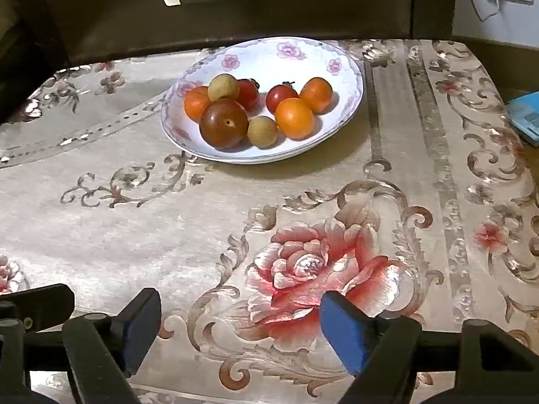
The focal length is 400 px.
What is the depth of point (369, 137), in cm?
33.1
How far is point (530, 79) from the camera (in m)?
0.741
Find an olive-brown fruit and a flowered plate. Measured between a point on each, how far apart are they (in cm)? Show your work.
Olive-brown fruit: pixel (224, 122), depth ≈ 32.1 cm
Flowered plate: pixel (269, 61), depth ≈ 40.6 cm
Offset across the image ≈ 9.4 cm
Depth offset = 40.6 − 32.1 = 8.5 cm
Distance = √(offset across the image² + depth offset²) = √(9.4² + 8.5²) = 12.7 cm
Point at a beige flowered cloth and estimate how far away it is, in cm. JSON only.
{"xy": [414, 212], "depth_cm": 27.2}
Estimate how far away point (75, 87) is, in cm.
48.6
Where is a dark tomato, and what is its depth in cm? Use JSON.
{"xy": [278, 92], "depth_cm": 34.4}
